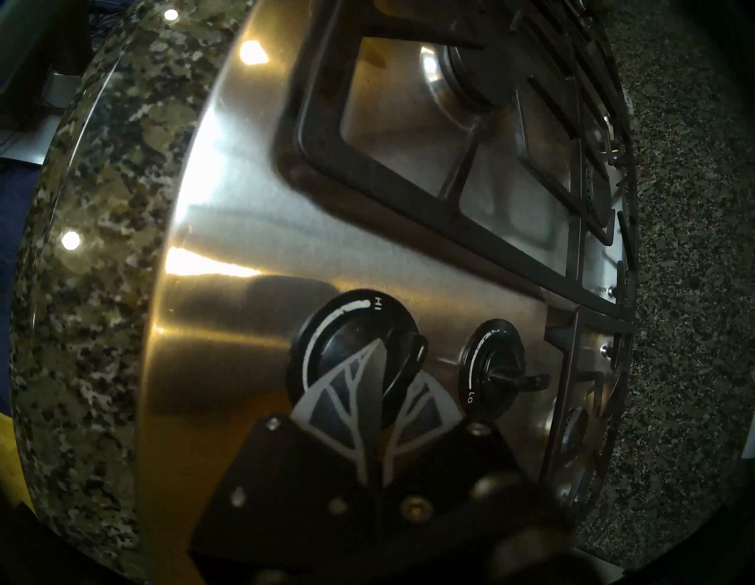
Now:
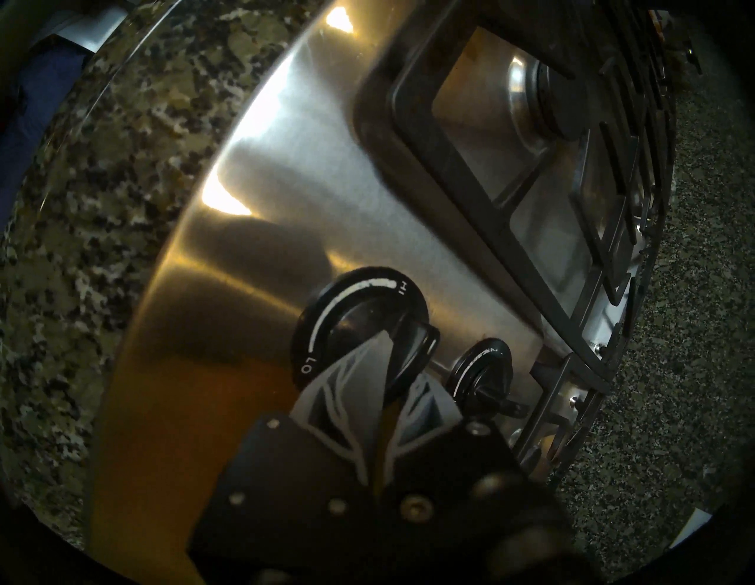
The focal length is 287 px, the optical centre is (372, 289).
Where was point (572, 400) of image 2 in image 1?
[603, 350]
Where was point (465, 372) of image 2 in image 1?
[473, 361]
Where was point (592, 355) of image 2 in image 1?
[603, 301]
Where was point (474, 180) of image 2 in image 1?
[407, 183]
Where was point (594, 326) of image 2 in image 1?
[599, 271]
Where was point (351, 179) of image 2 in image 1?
[294, 222]
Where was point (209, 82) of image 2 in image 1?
[139, 180]
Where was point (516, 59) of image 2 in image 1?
[424, 49]
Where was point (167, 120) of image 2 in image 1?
[113, 226]
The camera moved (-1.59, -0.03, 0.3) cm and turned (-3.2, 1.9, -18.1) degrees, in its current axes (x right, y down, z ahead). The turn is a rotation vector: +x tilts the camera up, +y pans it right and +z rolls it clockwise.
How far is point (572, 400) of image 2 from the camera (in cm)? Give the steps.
Same point in image 1: (603, 350)
Lens distortion: too large to triangulate
Depth by eye: about 31.0 cm
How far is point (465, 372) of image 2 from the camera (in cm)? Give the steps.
Same point in image 1: (473, 361)
Lens distortion: small
Without the rotation = (473, 361) rotated by (3.2, -1.9, 18.1) degrees = (437, 369)
Parallax in x = 437 - 465 = -28 px
Pixels from centre = 437 - 372 = 65 px
Depth = (focal length * move right - pixels from centre * move ahead) / parallax = (287 * (-1.59) - 65 * 0.3) / (-28) = (-456.33 - 19.5) / (-28) = -475.83 / (-28) = 17.0 cm
